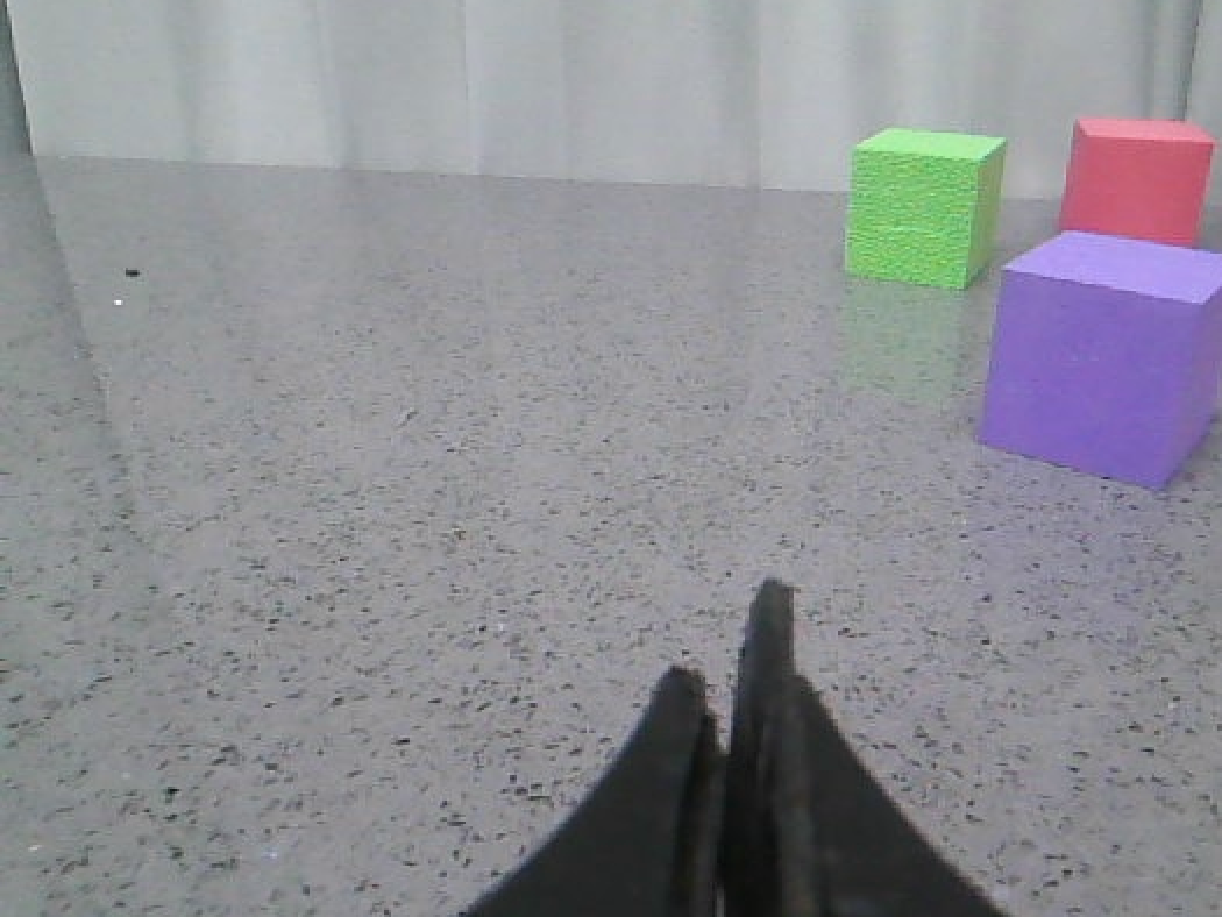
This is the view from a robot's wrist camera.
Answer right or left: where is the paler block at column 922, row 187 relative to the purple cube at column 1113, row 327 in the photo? Left
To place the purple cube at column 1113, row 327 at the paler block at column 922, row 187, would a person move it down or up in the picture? Up
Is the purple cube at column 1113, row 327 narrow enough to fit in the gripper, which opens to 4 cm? No
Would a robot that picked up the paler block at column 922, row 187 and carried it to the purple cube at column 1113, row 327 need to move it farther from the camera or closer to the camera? Closer
